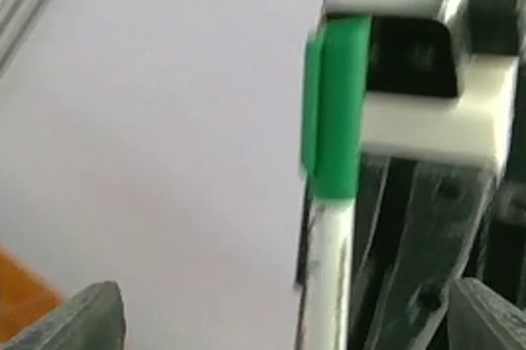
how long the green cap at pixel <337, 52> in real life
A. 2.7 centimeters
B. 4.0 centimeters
B.
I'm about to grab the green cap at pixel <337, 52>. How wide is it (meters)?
0.013 meters.
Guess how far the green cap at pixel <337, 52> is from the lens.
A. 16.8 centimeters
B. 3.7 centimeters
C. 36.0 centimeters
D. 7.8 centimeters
A.
